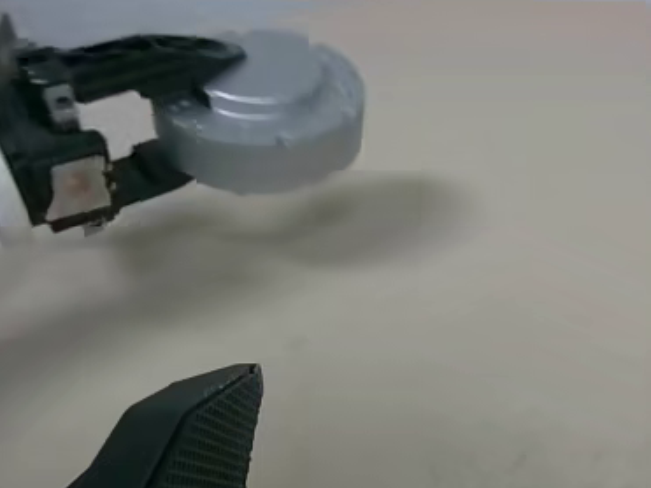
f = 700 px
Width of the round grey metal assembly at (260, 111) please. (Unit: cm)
8.2 cm.
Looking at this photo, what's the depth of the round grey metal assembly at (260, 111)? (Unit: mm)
267 mm.
